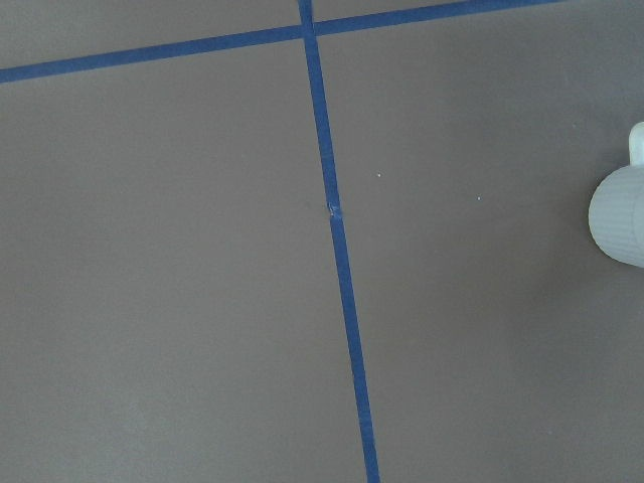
Question: Estimate the distance that separates the cup at pixel (619, 226) and the surface at (315, 210). Tell me briefly.
Answer: I get 21.8 cm.

Question: How far does the cup at pixel (619, 226) lie from the point of view of this shot? Tell me briefly.
Answer: That's 33.1 cm.

Question: So is the surface at (315, 210) further from the camera than 70 cm, would you say? (yes/no)
Answer: no

Question: What's the range from the camera to the surface at (553, 326)? Tell me briefly.
Answer: 37.0 cm from the camera.

Question: How much is the distance from the surface at (553, 326) to the surface at (296, 146)? Tell me briefly.
Answer: Close to 24.6 cm.

